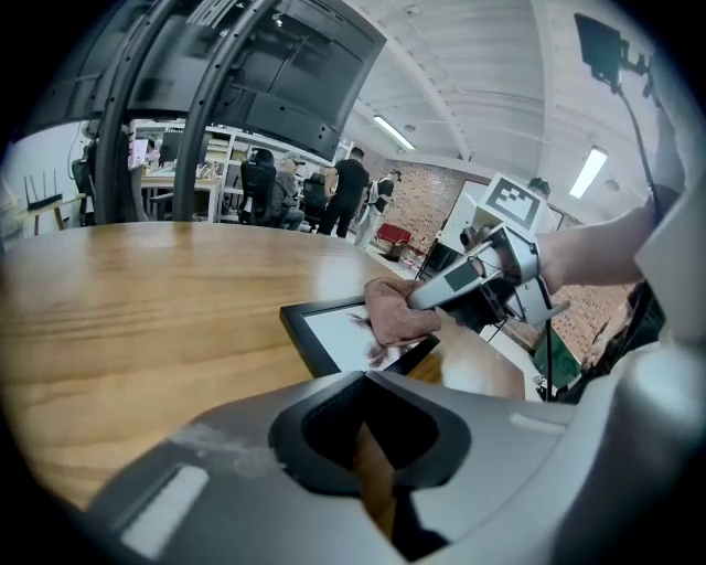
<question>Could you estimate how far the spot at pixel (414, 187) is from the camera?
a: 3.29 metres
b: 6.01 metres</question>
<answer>a</answer>
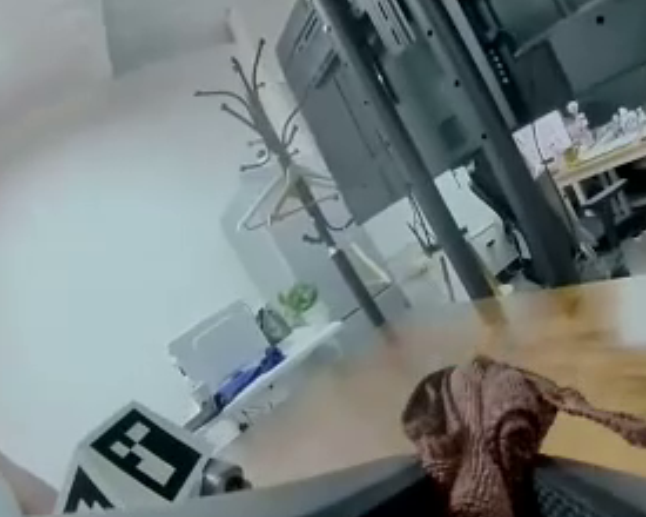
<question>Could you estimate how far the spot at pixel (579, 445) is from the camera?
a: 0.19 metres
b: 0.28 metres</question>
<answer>a</answer>
